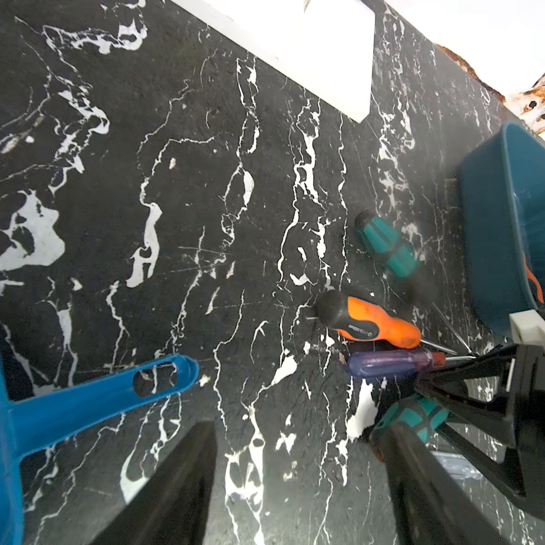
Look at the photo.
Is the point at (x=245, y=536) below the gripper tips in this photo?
Yes
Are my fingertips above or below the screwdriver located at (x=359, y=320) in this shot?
Below
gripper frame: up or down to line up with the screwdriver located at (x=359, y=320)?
Down
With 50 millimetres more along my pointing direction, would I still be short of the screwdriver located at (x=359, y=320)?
Yes
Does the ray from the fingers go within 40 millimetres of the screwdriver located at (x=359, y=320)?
No
